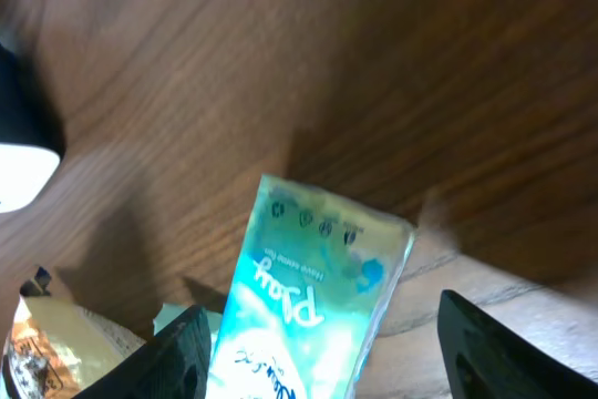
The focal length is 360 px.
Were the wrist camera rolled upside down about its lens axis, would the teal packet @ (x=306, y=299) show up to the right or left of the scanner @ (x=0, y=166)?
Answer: Left.
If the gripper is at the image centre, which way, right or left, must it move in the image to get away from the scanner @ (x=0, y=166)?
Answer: Right.
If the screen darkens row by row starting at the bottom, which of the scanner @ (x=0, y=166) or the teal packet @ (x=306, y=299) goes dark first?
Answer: The teal packet.
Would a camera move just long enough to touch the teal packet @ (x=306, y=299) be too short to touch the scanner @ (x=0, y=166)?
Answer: Yes.
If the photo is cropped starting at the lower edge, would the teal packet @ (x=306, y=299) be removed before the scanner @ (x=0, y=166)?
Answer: Yes.
